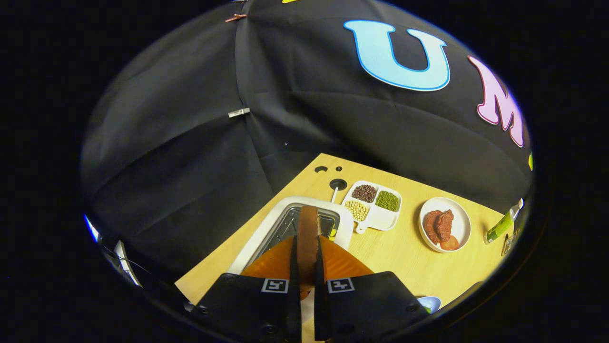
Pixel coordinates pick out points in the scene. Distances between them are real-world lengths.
Euclidean point (179, 219)–point (233, 126) ... 21.9 inches
point (236, 96) camera range ... 21.7 inches
the wooden table @ (404, 259) camera range ... 9.7 inches
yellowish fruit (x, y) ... not found
